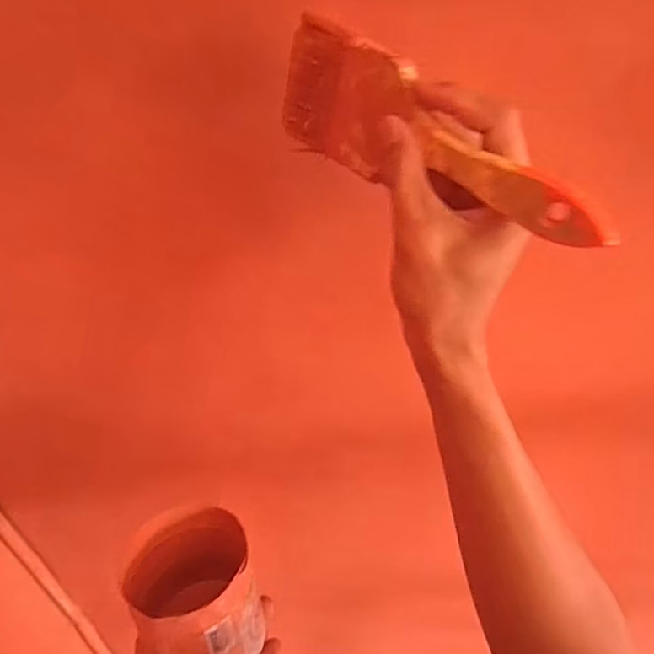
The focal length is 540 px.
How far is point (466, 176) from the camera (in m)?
0.257
